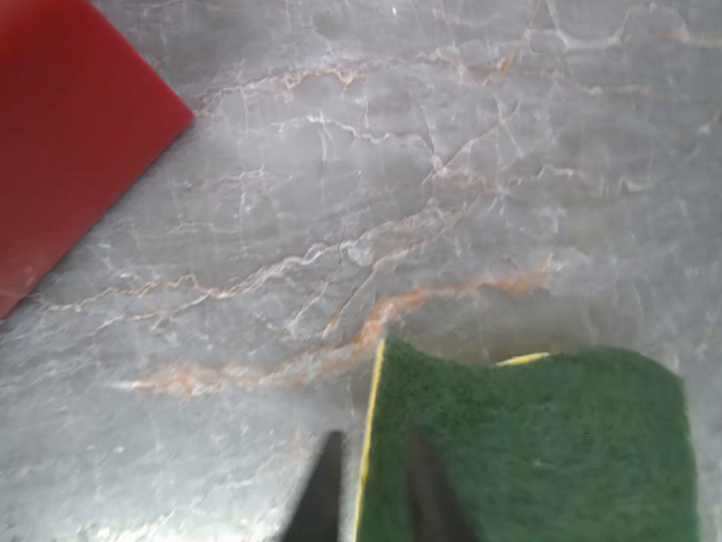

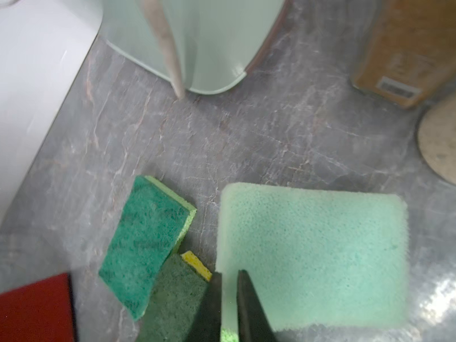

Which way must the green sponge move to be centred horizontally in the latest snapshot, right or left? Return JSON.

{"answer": "right"}

